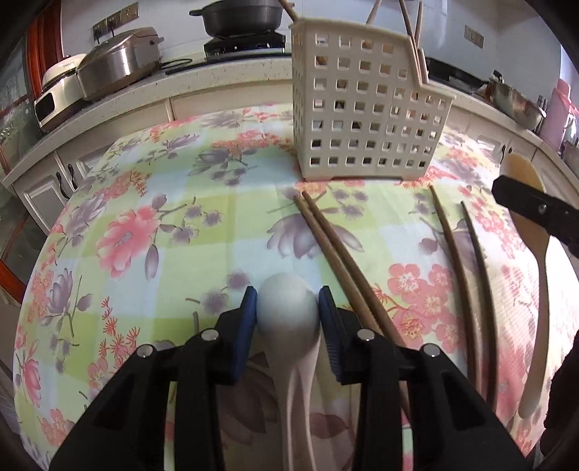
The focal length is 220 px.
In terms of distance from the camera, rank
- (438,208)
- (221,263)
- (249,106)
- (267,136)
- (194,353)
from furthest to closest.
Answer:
(249,106) > (267,136) > (438,208) > (221,263) > (194,353)

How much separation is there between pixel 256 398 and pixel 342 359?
0.215ft

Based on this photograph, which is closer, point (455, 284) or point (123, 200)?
point (455, 284)

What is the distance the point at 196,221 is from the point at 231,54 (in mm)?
515

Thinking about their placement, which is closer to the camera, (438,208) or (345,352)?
(345,352)

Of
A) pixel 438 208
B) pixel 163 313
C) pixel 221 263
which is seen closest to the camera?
pixel 163 313

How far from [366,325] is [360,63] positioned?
0.180 meters

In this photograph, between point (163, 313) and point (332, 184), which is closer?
point (163, 313)

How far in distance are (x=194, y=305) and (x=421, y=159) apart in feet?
0.798

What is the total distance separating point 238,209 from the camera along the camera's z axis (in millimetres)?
187

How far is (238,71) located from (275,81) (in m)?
0.071

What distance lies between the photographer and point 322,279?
0.470ft

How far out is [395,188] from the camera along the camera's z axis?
20.7 centimetres

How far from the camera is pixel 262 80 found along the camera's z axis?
0.317 meters

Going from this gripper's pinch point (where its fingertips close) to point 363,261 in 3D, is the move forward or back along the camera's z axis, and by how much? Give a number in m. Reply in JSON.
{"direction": "forward", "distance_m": 0.021}

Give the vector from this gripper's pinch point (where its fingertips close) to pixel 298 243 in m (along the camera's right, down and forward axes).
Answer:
(0.007, -0.031, 0.032)

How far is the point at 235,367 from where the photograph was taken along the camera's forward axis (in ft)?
0.203

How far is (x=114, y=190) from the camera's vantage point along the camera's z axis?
8.67 inches

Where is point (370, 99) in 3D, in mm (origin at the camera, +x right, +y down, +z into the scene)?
(65, -111, 145)

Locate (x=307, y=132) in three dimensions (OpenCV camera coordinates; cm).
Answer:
(1.5, -8.6, 16.8)

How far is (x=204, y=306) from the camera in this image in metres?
0.131

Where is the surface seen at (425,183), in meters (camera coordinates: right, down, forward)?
(0.157, -0.063, 0.217)

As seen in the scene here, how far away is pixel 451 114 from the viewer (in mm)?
387

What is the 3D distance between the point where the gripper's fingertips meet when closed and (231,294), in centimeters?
3.7

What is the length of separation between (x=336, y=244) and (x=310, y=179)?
0.080 m

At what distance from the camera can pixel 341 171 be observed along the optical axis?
20.3cm

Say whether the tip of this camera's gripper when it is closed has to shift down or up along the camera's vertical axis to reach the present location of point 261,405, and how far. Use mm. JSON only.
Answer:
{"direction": "down", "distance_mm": 54}
